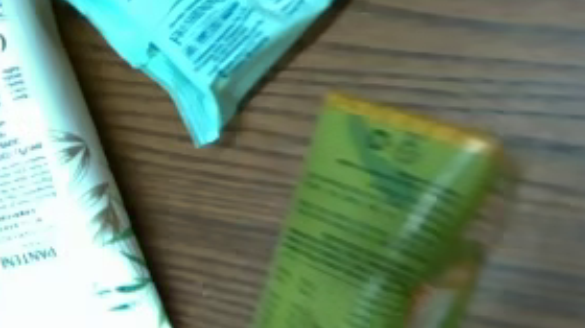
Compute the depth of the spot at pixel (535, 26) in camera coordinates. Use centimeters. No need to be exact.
19

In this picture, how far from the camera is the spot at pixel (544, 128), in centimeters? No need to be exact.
19

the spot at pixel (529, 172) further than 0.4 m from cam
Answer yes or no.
No.

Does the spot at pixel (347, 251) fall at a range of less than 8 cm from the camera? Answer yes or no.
No.

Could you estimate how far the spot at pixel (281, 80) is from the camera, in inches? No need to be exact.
8

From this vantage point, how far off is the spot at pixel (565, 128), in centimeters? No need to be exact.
19

